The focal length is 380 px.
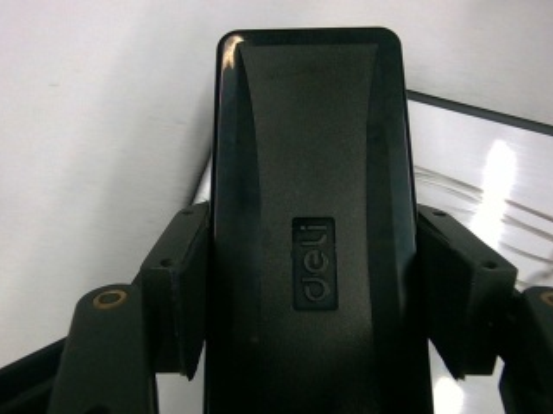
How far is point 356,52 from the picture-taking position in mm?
90

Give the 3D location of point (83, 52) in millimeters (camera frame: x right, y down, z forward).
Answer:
(-76, -61, 146)

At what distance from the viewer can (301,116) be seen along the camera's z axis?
87mm

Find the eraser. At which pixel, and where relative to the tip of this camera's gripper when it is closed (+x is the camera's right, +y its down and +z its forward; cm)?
[311,214], offset (-0.2, -0.6, -3.2)

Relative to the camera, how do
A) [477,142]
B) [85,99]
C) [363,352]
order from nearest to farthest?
[363,352], [477,142], [85,99]

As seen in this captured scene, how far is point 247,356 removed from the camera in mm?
75

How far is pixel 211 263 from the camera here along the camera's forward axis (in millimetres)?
80

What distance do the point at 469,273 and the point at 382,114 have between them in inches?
1.62

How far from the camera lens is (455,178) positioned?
11.8 cm

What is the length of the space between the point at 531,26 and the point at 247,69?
108 millimetres

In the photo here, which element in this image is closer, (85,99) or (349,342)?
(349,342)

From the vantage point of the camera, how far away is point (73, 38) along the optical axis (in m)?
0.148

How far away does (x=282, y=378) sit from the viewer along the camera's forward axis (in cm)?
7.3

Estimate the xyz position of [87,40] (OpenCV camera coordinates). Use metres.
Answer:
(-0.075, -0.066, 0.147)

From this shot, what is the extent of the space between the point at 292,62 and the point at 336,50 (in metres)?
0.011

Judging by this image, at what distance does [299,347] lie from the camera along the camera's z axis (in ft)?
0.245

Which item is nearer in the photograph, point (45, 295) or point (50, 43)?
point (45, 295)
